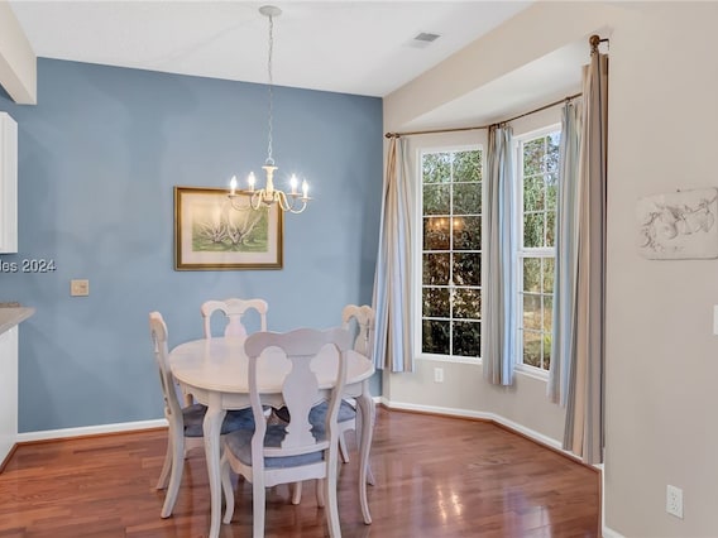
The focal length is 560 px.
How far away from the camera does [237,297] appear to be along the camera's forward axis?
458cm

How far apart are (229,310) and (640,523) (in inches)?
111

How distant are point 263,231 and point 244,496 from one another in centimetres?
222

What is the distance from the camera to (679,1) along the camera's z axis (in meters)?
2.24

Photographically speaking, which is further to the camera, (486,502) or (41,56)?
(41,56)

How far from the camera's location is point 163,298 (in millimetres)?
4351

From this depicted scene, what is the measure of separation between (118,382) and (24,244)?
1.20 meters

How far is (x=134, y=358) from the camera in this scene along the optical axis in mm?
4277

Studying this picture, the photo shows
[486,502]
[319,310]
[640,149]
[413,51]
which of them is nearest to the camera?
[640,149]

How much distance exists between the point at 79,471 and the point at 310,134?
3.07m

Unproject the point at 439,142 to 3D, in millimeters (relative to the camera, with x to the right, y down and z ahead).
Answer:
(691, -1094, 4786)

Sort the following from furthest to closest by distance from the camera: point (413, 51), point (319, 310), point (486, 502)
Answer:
point (319, 310) > point (413, 51) > point (486, 502)

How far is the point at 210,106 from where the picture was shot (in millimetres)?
4474

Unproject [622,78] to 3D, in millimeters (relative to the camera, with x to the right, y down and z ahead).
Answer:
(1198, -865, 2524)

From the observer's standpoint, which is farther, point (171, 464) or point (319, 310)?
point (319, 310)

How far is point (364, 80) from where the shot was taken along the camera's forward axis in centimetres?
454

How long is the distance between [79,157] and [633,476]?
407 centimetres

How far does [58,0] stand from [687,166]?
3.32 meters

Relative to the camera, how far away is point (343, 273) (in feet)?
16.3

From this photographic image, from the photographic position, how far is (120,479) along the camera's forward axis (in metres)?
3.37

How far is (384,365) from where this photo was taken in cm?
487

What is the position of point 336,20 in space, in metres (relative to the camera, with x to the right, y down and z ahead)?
(-0.13, -1.50, 3.36)

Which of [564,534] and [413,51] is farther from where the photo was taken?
[413,51]
